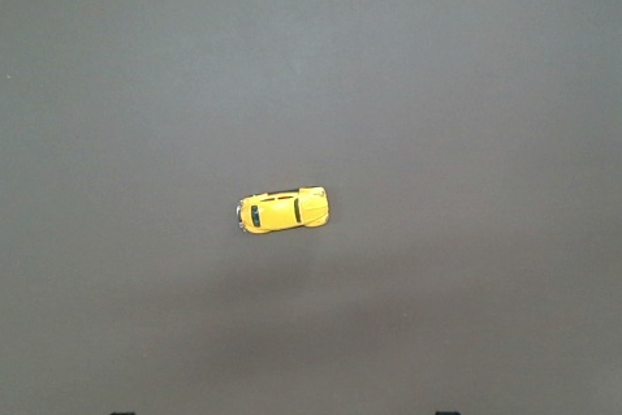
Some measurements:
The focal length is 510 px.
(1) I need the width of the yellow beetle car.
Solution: About 44 millimeters across.
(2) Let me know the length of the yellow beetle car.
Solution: Approximately 107 millimeters.
